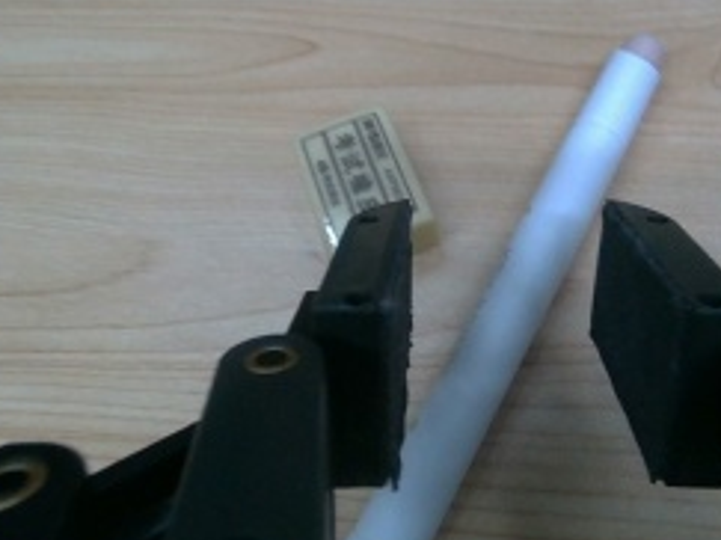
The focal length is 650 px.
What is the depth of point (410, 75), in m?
0.162
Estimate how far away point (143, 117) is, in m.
0.164
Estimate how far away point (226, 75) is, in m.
0.168
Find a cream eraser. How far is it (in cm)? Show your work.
Pixel: (360, 176)
Endpoints: (315, 206), (413, 174)
Size in pixels = √((413 - 315)² + (206 - 174)²) = 103 px
Actual size ≈ 2.1 cm
Depth = focal length × actual size / size in pixels = 650 × 2.1 / 103 = 13.3 cm
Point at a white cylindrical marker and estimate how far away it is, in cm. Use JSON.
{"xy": [393, 535], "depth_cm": 10.3}
